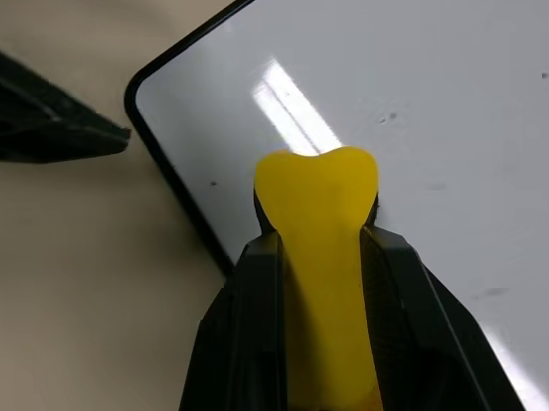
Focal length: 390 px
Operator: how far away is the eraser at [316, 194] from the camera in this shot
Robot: 102 mm
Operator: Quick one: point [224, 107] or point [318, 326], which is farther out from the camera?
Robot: point [224, 107]
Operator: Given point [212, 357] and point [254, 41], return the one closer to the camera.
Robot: point [212, 357]
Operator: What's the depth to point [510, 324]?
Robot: 98 mm
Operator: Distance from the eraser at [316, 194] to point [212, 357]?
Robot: 53 mm
